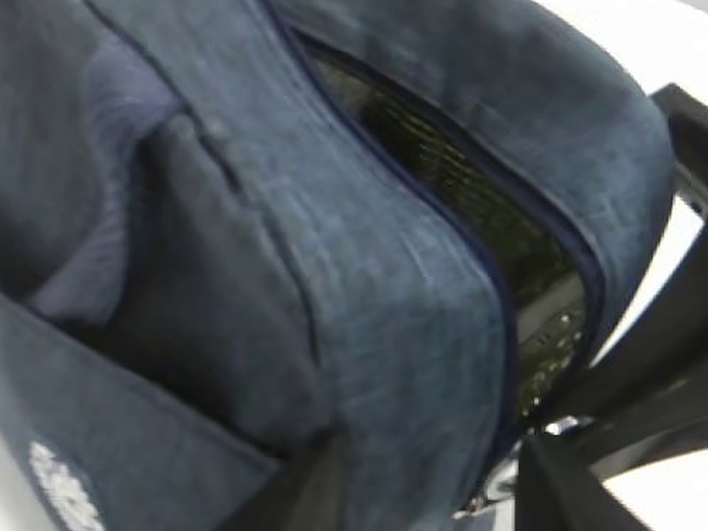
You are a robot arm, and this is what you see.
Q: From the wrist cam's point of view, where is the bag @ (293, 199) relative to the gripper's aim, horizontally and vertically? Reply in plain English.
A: The sideways and vertical offset from the gripper's axis to the bag @ (293, 199) is 2.4 cm left and 4.6 cm up.
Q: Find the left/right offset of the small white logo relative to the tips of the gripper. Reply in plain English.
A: Measured left/right from the fingertips, the small white logo sits 9.5 cm left.
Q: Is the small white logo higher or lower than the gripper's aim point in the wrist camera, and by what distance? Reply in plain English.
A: In the wrist camera image, the vertical offset of the small white logo from the gripper's pointing line is 4.0 cm down.
